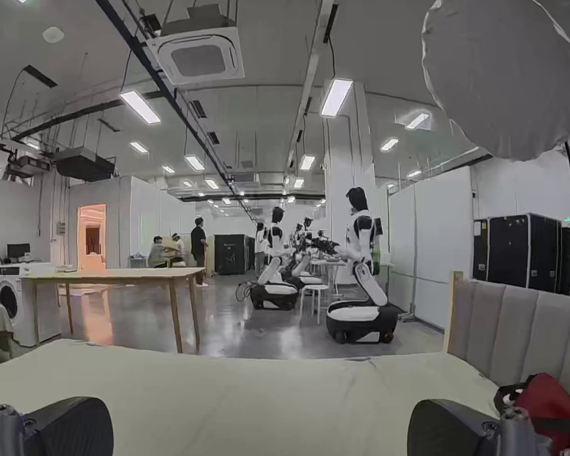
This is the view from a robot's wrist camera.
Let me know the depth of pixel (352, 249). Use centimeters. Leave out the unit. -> 244.5
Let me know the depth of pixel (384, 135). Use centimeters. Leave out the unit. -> 822.7
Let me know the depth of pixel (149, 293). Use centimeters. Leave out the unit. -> 536.4
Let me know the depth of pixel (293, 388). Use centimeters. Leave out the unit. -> 76.6
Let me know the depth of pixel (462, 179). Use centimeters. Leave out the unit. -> 236.3
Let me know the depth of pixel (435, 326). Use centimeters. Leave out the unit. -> 263.6
